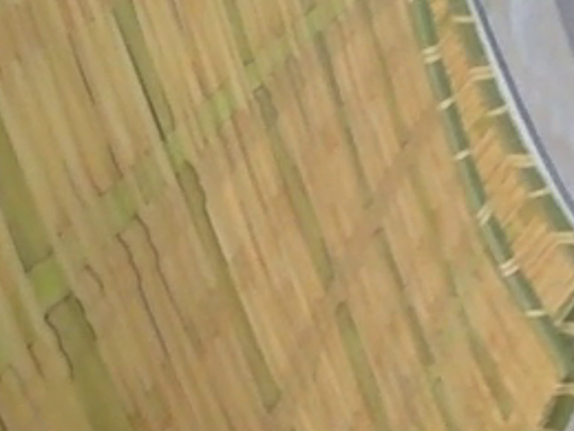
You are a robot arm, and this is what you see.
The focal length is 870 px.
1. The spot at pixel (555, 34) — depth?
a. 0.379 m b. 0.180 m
a. 0.379 m
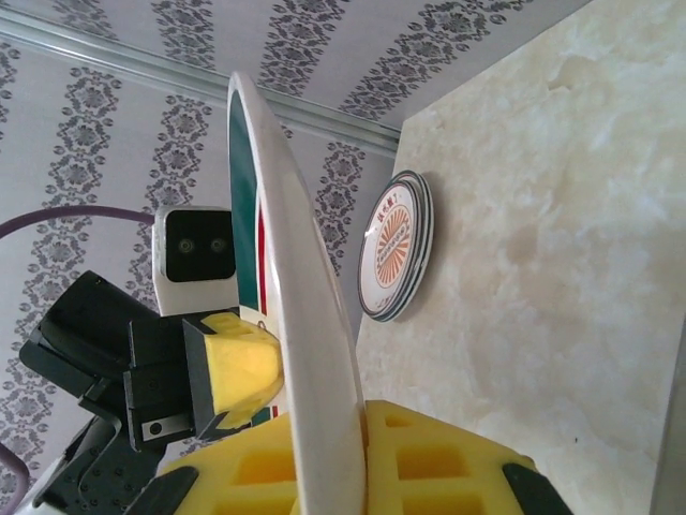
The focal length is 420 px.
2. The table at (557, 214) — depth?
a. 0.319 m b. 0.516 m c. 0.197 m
a. 0.319 m
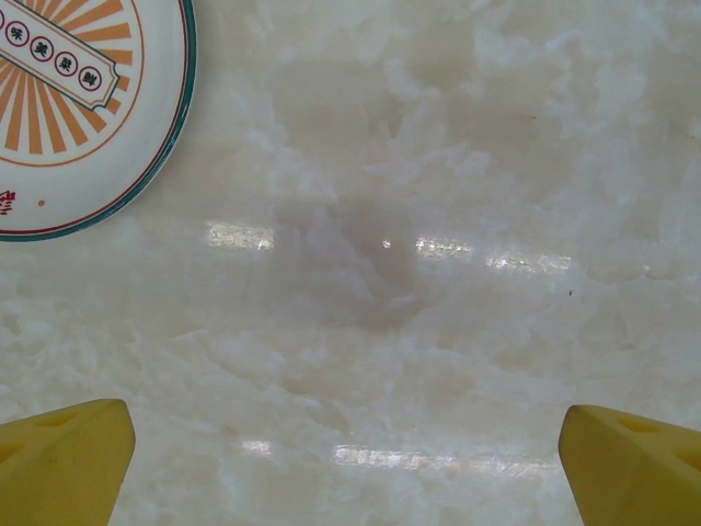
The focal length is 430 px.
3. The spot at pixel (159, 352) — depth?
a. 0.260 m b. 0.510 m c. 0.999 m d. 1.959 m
a. 0.260 m
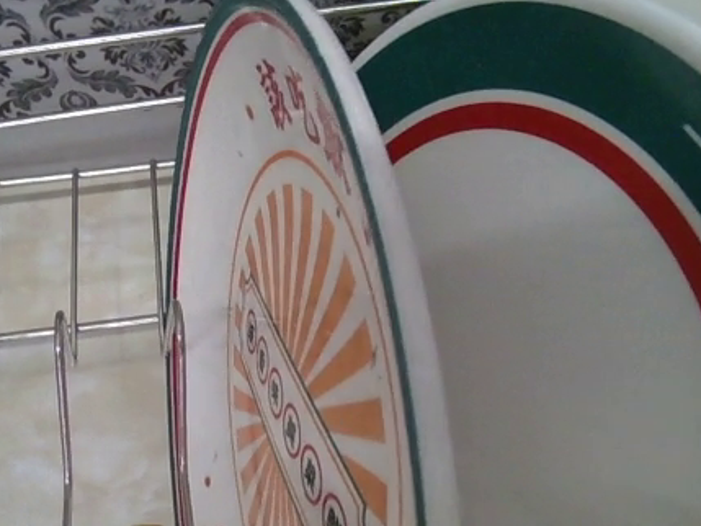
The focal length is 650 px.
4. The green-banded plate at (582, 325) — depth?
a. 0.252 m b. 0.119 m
b. 0.119 m
